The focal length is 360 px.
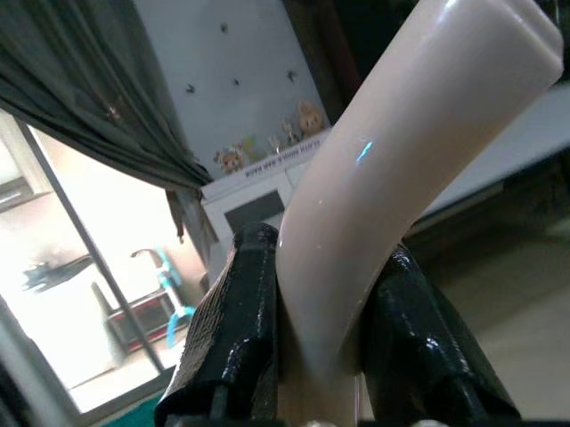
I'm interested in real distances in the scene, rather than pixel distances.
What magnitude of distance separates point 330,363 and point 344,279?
18 mm

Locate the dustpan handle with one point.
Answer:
[373,178]

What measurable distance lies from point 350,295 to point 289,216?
1.9cm

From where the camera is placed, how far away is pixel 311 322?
0.066 meters

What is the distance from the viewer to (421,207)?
0.201 ft

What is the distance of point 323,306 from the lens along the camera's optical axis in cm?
6.4

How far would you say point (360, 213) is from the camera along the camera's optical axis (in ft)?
0.198

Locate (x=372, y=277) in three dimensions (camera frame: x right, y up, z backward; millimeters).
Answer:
(16, -12, -63)

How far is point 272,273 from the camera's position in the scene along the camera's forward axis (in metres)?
0.066

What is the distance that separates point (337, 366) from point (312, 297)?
0.016 m

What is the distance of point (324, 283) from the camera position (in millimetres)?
63

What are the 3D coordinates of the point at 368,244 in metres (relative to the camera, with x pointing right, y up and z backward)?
(0.014, -0.006, -0.061)

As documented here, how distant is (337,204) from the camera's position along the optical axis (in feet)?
0.201

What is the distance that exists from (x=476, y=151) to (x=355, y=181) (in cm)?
2.4

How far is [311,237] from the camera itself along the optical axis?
63 mm
